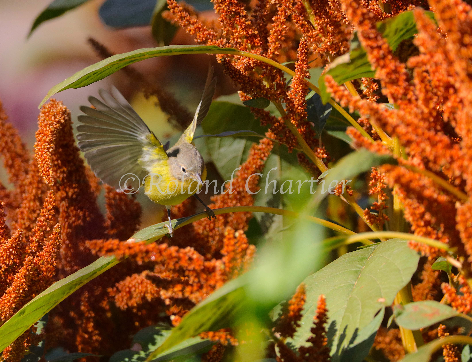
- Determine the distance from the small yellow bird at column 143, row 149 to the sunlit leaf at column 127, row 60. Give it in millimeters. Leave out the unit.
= 95
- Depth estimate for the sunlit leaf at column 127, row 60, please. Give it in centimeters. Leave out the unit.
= 31.6
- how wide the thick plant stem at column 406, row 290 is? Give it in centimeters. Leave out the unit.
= 1.0
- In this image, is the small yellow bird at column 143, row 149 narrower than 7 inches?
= Yep.
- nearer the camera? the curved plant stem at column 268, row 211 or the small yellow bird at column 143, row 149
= curved plant stem
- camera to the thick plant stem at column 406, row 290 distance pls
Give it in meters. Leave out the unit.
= 0.315
